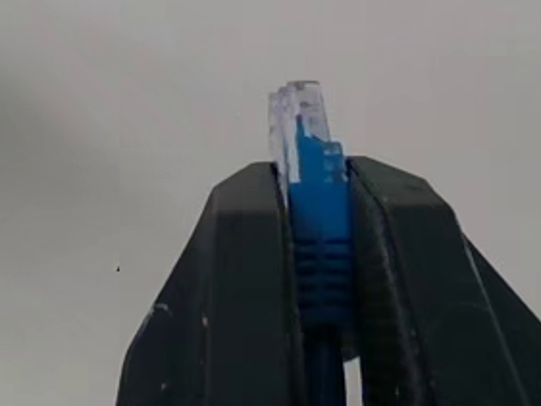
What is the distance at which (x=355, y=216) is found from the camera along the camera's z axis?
0.275ft

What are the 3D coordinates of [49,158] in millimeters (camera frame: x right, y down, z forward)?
(-59, -12, 203)

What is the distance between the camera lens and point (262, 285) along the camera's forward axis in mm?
68

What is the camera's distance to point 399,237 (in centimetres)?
7.4

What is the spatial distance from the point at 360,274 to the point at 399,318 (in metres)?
0.013

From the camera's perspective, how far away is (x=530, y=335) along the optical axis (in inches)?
2.66

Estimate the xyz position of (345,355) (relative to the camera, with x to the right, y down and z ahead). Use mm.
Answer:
(8, 16, 84)

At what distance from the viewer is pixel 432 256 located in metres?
0.072

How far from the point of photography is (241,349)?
0.209ft

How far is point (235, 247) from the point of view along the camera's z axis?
72mm

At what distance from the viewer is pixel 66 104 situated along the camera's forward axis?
212 millimetres

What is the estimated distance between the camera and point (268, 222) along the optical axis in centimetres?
7.5

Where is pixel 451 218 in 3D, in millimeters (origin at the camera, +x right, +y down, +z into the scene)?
(18, 1, 77)

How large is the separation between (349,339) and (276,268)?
0.058 feet
